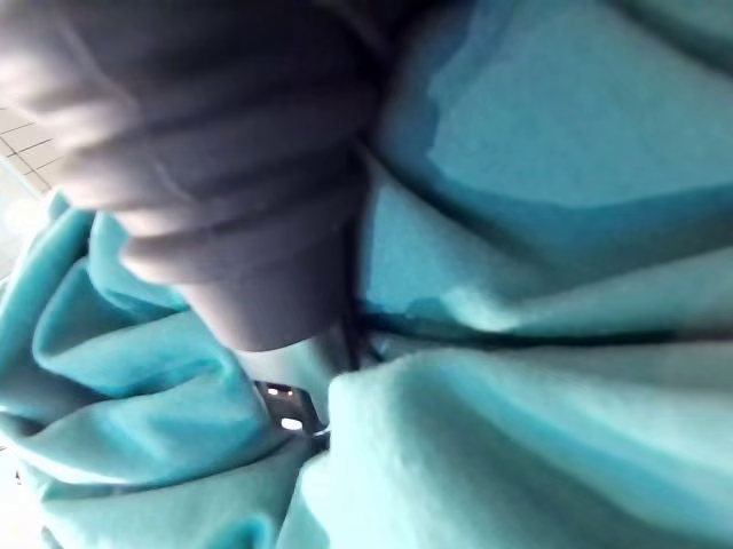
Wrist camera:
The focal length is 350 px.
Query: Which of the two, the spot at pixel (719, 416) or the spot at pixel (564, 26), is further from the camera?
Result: the spot at pixel (564, 26)
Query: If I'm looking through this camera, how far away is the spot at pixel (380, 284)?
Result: 6.4 centimeters
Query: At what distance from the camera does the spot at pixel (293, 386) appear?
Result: 7.6 centimeters
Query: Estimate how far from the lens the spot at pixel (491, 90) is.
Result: 6.7 centimeters
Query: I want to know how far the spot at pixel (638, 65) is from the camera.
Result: 6.4 centimeters
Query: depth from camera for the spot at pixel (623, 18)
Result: 6.1 centimeters
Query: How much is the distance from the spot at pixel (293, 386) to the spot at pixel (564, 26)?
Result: 8.7 centimeters
